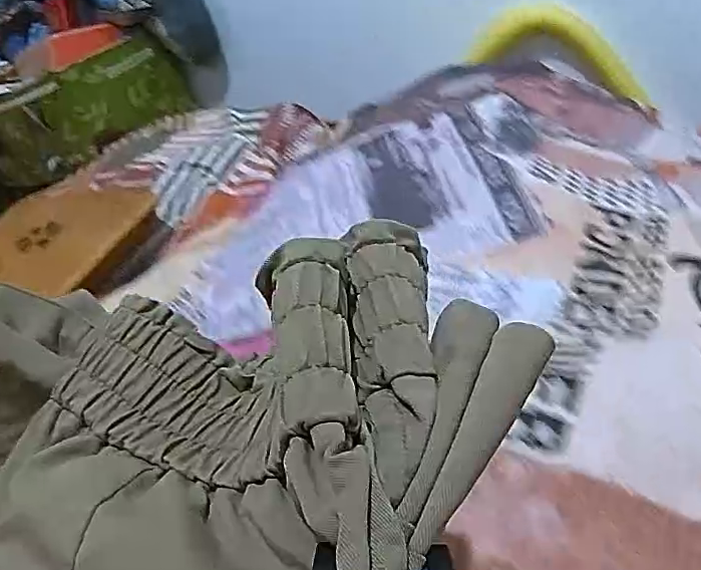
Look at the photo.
### Work out which of point (518, 280) and point (466, 445) is closer to the camera. Return JSON.
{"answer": "point (466, 445)"}

### Which is the more faraway one, point (176, 92) or point (467, 33)? Return JSON.
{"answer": "point (176, 92)"}

### How far from point (466, 445) is point (150, 208) in millimetres? No need to be exact. Return JSON.
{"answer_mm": 812}

### point (545, 521) or point (150, 208) nearer to camera
Return JSON.
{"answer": "point (545, 521)"}

